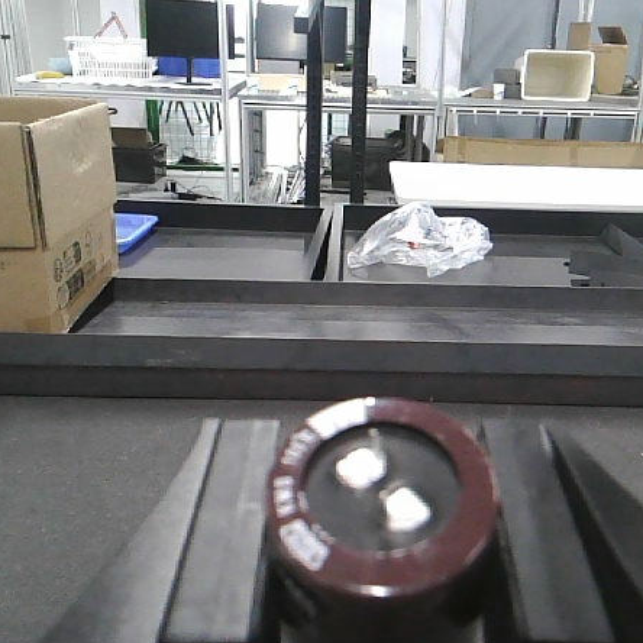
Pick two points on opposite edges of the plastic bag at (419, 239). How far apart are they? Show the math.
Real size ≈ 26.9 cm
Edge pixels: (365, 233), (490, 247)
Size in the image = √((490 − 365)² + (247 − 233)²) = 126 px
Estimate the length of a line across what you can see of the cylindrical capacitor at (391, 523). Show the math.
Real size ≈ 2.5 cm
Edge pixels: (268, 523), (496, 523)
Size in the image = 496 − 268 = 228 px
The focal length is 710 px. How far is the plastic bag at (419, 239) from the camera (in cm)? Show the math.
Distance = focal length × real size / size in the image = 710 × 26.9 / 126 = 151.6 cm
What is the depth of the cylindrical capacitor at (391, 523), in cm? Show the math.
Distance = focal length × real size / size in the image = 710 × 2.5 / 228 = 7.8 cm
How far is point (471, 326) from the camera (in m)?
0.969
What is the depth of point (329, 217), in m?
1.643
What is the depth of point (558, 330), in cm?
96.6
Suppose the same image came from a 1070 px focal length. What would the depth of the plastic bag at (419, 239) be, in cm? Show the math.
Distance = focal length × real size / size in the image = 1070 × 26.9 / 126 = 228.4 cm
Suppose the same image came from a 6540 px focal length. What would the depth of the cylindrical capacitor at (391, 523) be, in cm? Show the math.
Distance = focal length × real size / size in the image = 6540 × 2.5 / 228 = 71.7 cm
